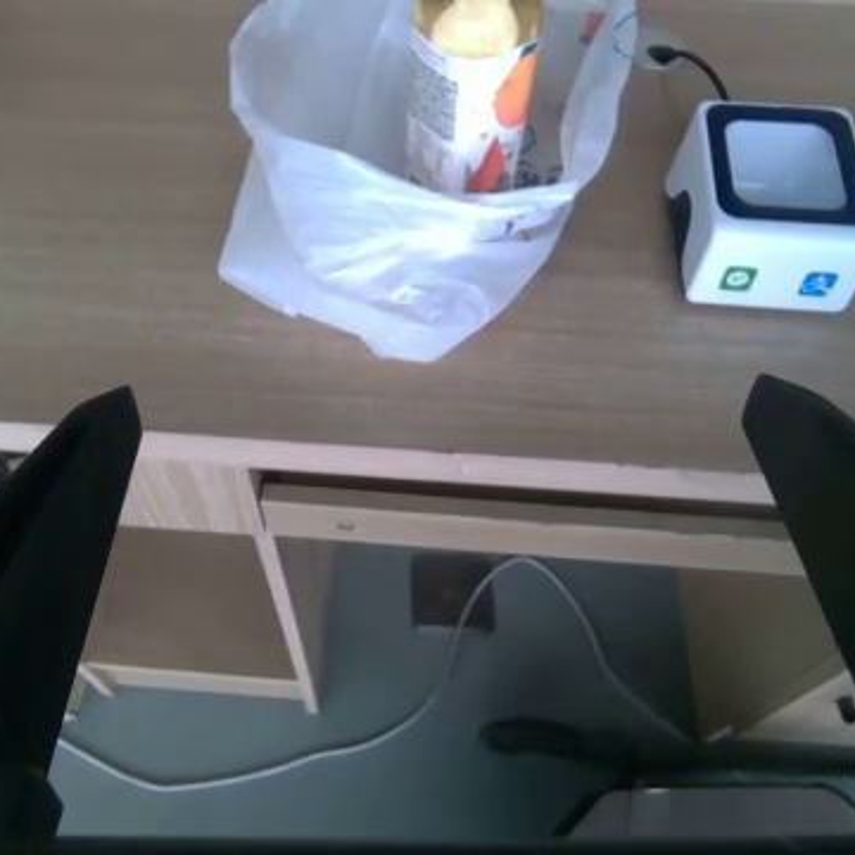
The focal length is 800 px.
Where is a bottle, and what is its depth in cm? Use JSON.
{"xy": [473, 34], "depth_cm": 38.0}
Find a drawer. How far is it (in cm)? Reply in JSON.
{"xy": [188, 497], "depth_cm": 49.2}
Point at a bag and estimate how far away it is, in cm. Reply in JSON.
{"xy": [400, 262], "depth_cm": 37.6}
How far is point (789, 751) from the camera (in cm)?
90.5
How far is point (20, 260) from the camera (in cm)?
47.7
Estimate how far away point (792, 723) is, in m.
0.82
